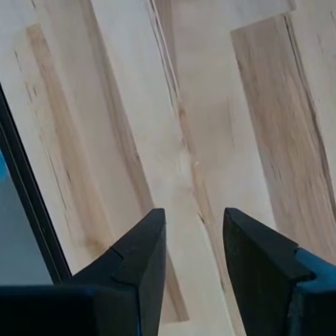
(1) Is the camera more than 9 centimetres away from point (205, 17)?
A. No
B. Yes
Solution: B
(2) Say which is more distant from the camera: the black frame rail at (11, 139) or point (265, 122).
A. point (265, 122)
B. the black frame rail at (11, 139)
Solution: B
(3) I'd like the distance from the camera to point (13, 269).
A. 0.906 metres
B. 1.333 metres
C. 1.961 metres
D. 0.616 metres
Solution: B
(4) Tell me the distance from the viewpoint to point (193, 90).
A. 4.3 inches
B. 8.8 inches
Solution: B
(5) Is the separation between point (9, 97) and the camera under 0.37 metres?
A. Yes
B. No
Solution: A
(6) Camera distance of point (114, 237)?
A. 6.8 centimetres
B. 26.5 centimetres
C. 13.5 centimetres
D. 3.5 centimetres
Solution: B
